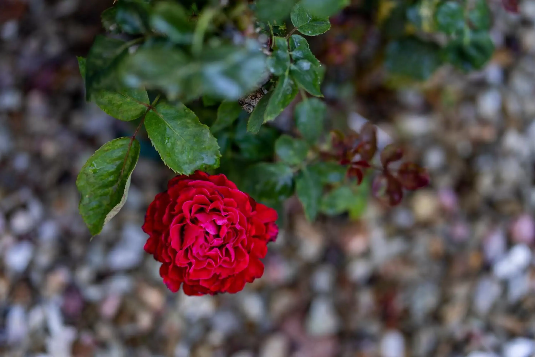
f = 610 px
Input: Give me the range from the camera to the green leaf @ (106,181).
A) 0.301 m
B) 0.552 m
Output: A)
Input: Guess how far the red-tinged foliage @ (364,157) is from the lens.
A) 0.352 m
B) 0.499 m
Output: A)
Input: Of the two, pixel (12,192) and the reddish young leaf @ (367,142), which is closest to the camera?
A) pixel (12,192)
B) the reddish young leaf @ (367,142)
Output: B)
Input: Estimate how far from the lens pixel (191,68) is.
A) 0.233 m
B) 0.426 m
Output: A)
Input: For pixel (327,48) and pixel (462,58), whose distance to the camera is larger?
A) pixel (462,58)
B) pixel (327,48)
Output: B)
